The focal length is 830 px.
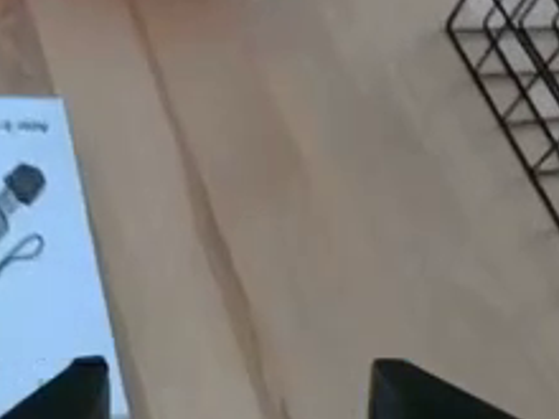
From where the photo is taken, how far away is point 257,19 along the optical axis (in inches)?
14.87

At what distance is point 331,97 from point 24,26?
135mm

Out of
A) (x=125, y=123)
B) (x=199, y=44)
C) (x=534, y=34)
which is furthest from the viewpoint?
(x=534, y=34)

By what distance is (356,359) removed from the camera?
11.89 inches

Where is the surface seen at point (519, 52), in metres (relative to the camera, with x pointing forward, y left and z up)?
(0.455, -0.121, 0.081)

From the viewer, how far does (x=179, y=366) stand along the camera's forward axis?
0.267m

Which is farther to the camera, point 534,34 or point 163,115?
point 534,34

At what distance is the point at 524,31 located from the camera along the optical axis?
0.467 meters

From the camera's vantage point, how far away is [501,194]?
38.8 centimetres

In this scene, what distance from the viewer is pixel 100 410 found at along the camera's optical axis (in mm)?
88

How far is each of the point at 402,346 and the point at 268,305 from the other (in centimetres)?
5.5

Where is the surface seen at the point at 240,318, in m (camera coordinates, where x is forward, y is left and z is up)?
(0.288, 0.014, -0.038)

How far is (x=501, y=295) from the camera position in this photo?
13.90 inches

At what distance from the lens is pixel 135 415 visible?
251 millimetres

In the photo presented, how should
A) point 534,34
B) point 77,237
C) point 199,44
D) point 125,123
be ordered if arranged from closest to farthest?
point 77,237 → point 125,123 → point 199,44 → point 534,34

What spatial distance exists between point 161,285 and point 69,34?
0.112 metres

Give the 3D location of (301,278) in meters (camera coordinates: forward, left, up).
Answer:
(0.310, -0.007, -0.026)

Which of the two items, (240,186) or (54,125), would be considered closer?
(54,125)

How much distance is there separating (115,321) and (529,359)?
0.171 m

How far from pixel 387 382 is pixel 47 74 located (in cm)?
23.8

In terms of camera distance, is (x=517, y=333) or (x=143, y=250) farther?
(x=517, y=333)

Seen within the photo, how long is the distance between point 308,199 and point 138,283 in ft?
0.283

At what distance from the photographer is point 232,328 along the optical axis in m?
0.284
